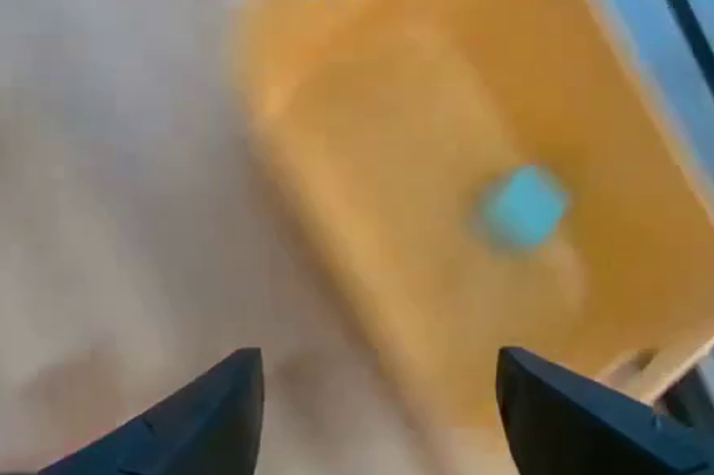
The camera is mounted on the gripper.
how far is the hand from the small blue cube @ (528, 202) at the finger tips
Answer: 6.5 inches
